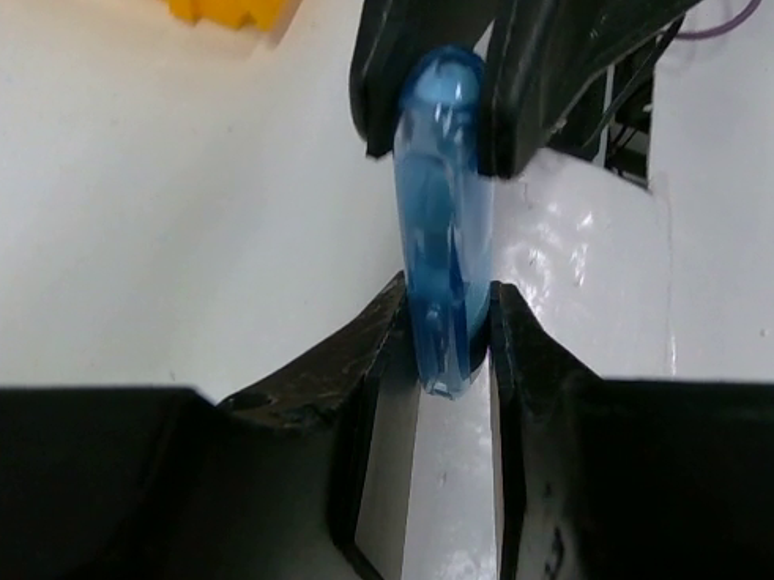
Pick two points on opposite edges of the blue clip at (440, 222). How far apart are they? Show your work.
Real size ≈ 1.4 cm
Edge pixels: (400, 226), (491, 218)
Size in the image = √((491 − 400)² + (226 − 218)²) = 91 px
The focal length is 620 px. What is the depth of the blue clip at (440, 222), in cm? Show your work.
Distance = focal length × real size / size in the image = 620 × 1.4 / 91 = 9.5 cm
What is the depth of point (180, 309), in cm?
31.6
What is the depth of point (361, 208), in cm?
37.1
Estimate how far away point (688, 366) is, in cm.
39.5
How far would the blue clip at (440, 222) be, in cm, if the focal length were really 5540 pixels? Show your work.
Distance = focal length × real size / size in the image = 5540 × 1.4 / 91 = 85.2 cm
